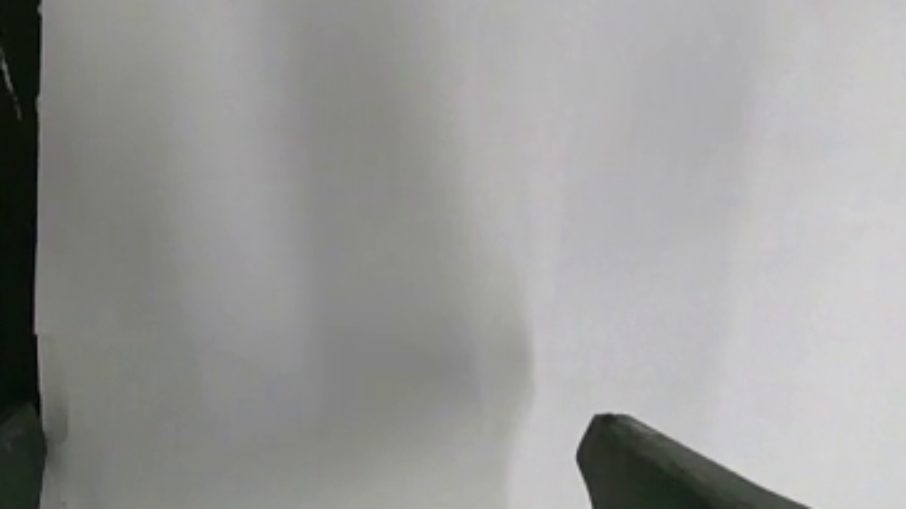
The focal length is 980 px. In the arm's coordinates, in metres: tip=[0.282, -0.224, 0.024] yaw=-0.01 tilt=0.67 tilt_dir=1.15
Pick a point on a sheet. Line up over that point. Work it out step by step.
Sheet: pixel (457, 145)
Going straight down, the gripper lands at: (282, 405)
Gap right in the image ≈ 0.029 m
Gap up in the image ≈ 0.042 m
Image right, in the arm's axes = (cos(yaw), sin(yaw)) = (cos(-0.01), sin(-0.01)) = (1.000, -0.010)
Image up, in the arm's axes = (-sin(yaw), cos(yaw)) = (0.010, 1.000)
Move = gap right × image right + gap up × image up = 0.029 × (1.000, -0.010) + 0.042 × (0.010, 1.000) = (0.029, 0.042) m
Target = tip + move = (0.282, -0.224) + (0.029, 0.042) = (0.311, -0.182) m
Length of the move = √(0.029² + 0.042²) = 0.051 m
Lined up to begin with (within 0.02 m)? 0.051 ≥ 0.02, so no
